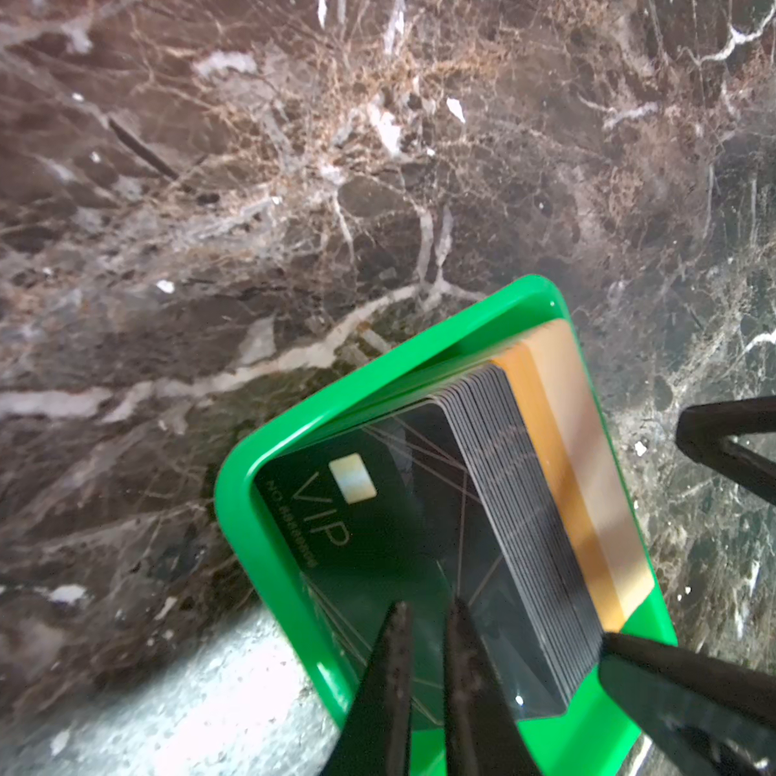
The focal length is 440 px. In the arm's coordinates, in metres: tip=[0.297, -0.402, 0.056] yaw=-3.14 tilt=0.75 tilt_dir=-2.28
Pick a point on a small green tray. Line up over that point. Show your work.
Small green tray: at (581, 742)
Where the gripper would land: (381, 596)
Offset right in the picture: about 0.065 m
Offset up in the picture: about -0.051 m
Picture right, in the arm's axes = (cos(yaw), sin(yaw)) = (cos(-3.14), sin(-3.14)) = (-1.000, -0.002)
Picture up, in the arm's axes = (-sin(yaw), cos(yaw)) = (0.002, -1.000)
Move = offset right * picture right + offset up * picture up = 0.065 * (-1.000, -0.002) + (-0.051) * (0.002, -1.000) = (-0.065, 0.051) m
Goal = tip + move = (0.297, -0.402) + (-0.065, 0.051) = (0.232, -0.351) m
Length of the move = sqrt((-0.065)^2 + 0.051^2) = 0.083 m
Lined up before moving (within 0.02 m)? 0.083 >= 0.02, so no
